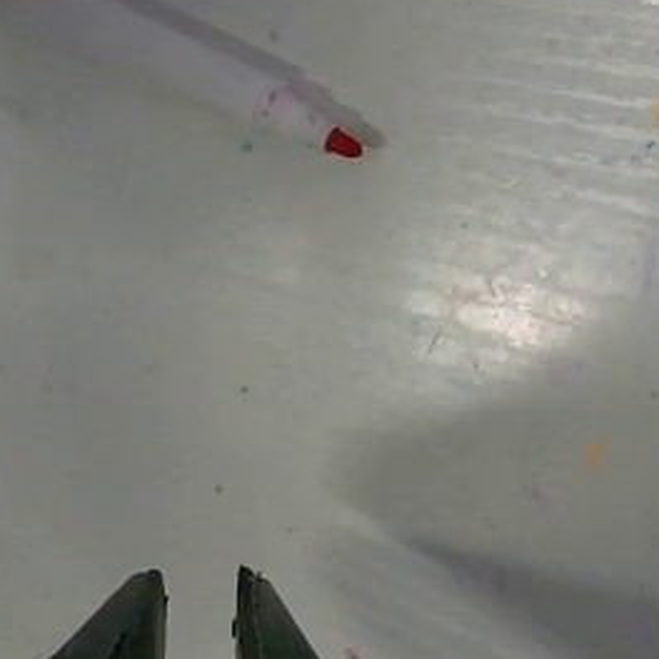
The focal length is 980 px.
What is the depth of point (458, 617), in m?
0.166
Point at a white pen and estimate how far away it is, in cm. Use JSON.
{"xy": [116, 23], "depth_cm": 16.8}
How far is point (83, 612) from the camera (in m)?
0.229
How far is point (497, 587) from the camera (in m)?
0.159
